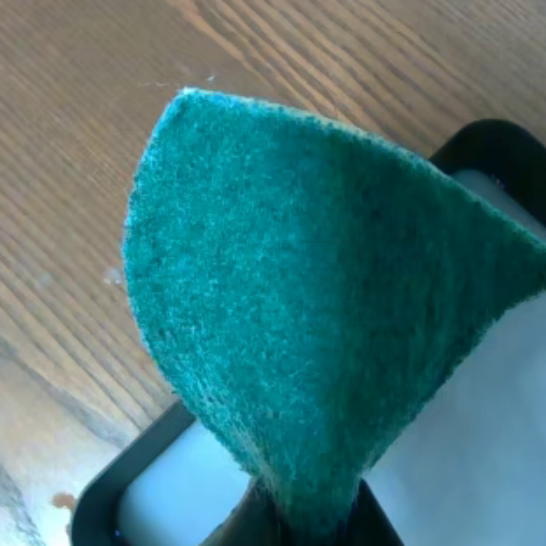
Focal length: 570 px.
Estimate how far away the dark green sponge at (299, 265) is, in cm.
8.6
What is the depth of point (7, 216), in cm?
28.0
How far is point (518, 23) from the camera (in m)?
0.319
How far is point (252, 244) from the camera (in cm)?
8.1
